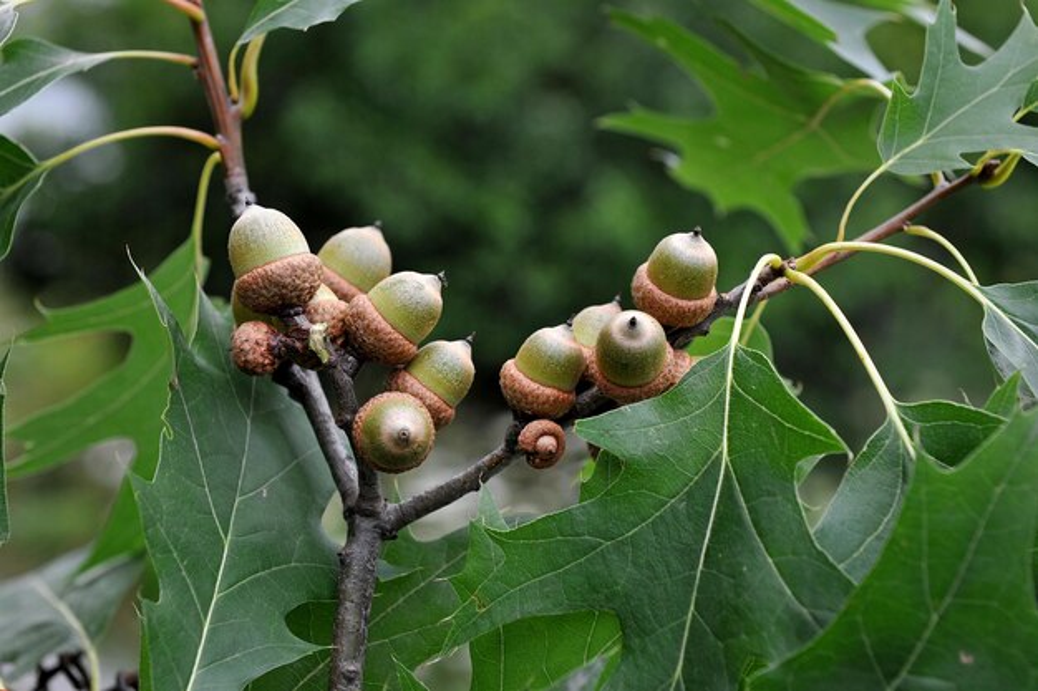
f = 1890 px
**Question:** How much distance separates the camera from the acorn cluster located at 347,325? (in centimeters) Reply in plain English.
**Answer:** The depth of the acorn cluster located at 347,325 is 34.2cm.

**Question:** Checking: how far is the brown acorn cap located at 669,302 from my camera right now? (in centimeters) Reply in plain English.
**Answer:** From the viewpoint of this photo, the brown acorn cap located at 669,302 is 34.1cm away.

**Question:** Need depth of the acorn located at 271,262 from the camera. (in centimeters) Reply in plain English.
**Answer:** From the lens, the acorn located at 271,262 is about 33.8cm away.

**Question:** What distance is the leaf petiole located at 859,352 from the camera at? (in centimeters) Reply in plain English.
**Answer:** The leaf petiole located at 859,352 has a depth from the camera of 34.1cm.

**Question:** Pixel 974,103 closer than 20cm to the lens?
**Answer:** No.

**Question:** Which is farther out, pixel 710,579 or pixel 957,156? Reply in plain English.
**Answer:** Of pixel 710,579 and pixel 957,156, the more remote from the camera is pixel 957,156.

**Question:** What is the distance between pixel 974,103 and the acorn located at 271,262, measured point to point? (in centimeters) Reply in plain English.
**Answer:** Measured point to point, pixel 974,103 and the acorn located at 271,262 are 14.2cm apart.

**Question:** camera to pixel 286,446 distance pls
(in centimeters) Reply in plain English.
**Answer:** From the viewpoint of this photo, pixel 286,446 is 36.5cm away.

